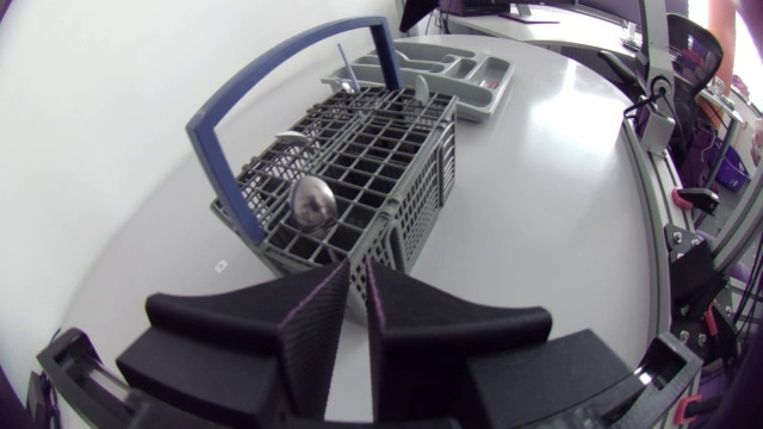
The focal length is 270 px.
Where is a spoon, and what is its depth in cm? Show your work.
Pixel: (312, 199)
Edges: (312, 176), (312, 230)
Apparent span = 230 - 176 = 54 px
Real span: about 3.2 cm
Depth = focal length * real span / apparent span = 270 * 3.2 / 54 = 16.0 cm
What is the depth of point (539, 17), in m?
1.053
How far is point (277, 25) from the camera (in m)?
0.671
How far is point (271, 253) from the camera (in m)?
0.160
